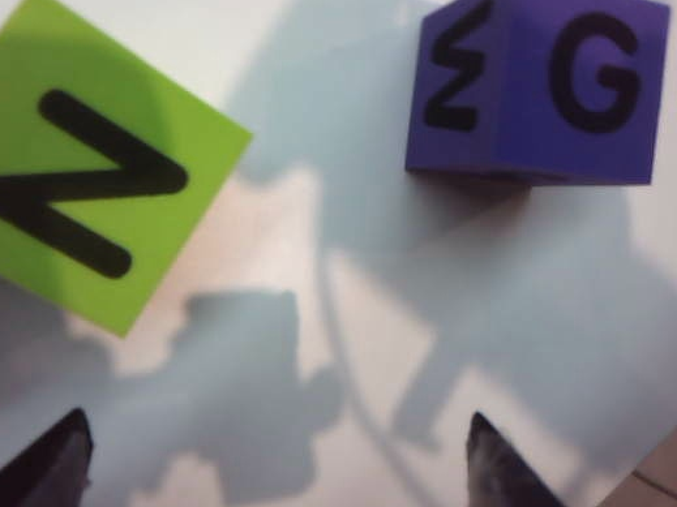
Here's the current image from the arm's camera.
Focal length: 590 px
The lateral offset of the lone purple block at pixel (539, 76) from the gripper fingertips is 60 mm right.
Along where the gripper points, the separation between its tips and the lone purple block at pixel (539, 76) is 81 mm.
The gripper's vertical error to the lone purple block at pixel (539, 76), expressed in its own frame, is 33 mm up.
